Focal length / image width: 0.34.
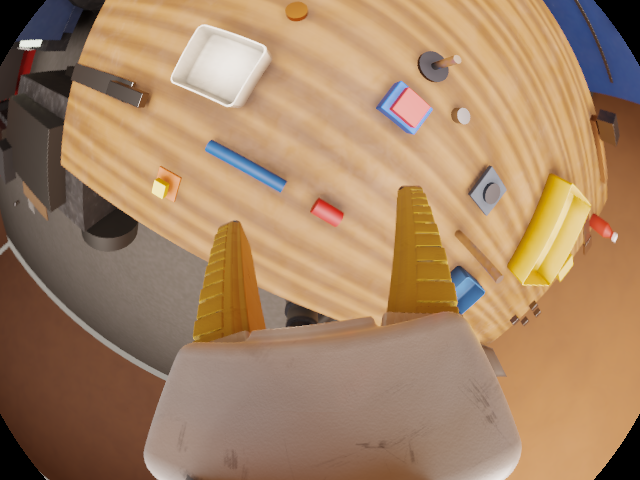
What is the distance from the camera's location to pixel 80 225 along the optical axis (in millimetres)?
631

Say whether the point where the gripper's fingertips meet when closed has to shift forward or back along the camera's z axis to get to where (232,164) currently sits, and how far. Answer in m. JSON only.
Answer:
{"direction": "forward", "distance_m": 0.112}

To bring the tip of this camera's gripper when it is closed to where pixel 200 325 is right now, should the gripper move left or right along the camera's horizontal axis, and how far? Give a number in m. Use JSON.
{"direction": "left", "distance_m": 0.046}

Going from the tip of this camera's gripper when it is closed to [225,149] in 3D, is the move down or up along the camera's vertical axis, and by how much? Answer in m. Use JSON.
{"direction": "up", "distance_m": 0.110}

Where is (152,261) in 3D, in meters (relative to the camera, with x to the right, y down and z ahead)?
(-1.389, 0.178, 1.446)

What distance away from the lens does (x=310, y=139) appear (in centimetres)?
28.4

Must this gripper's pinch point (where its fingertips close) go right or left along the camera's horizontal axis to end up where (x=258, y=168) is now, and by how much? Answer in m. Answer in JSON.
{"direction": "left", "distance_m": 0.085}

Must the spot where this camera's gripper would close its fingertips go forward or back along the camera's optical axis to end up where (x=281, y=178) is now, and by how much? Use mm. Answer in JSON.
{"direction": "forward", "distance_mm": 131}

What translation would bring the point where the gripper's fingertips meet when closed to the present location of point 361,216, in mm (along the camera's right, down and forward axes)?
(67, -21, 180)

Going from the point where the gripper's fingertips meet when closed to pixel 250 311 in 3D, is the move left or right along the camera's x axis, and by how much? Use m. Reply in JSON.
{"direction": "left", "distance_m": 0.028}

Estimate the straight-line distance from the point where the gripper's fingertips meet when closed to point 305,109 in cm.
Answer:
18.6

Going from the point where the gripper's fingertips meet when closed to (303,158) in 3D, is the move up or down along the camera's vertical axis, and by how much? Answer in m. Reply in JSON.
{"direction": "up", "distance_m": 0.099}

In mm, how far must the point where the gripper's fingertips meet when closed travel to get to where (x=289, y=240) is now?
208

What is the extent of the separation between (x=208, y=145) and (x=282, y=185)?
124 millimetres

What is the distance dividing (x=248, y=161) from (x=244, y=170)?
1.4cm

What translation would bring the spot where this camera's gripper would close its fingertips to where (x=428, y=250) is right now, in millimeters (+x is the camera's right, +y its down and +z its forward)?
(45, 21, -85)

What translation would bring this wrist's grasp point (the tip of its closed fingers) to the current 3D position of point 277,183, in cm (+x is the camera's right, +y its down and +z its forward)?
(-5.9, -6.2, 12.7)

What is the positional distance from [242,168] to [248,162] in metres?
0.012

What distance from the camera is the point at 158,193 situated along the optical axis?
283mm

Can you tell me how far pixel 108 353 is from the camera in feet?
8.213
